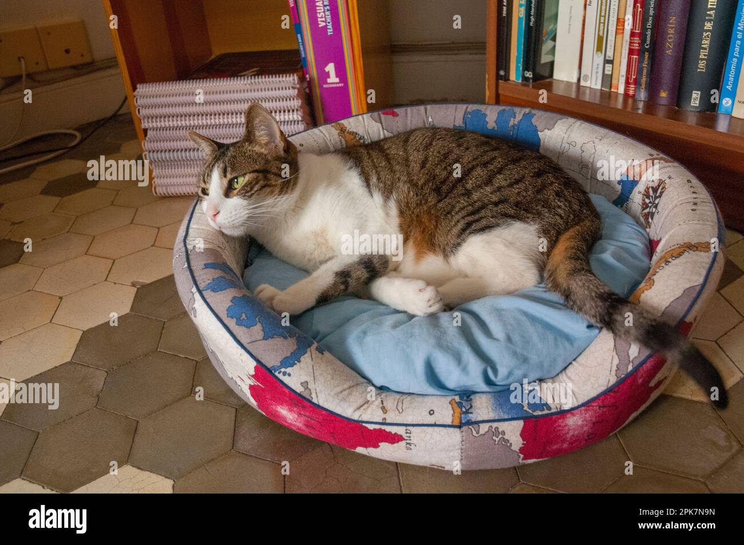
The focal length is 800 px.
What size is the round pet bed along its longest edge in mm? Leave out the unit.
497
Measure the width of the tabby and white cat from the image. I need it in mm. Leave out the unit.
207
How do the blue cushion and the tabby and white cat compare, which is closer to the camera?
blue cushion
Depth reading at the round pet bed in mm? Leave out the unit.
731
